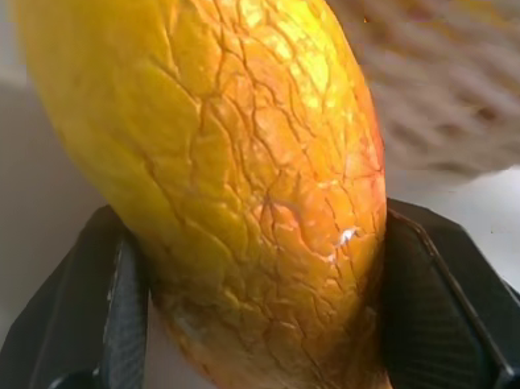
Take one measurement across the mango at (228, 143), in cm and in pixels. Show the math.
True size ≈ 3.9 cm
Opposite edges: (112, 208), (360, 70)
Size in the image = sqrt((360 - 112)^2 + (208 - 70)^2) = 284 px
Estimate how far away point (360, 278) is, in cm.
7.2
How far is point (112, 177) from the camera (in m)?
0.069
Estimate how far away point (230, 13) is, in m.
0.062
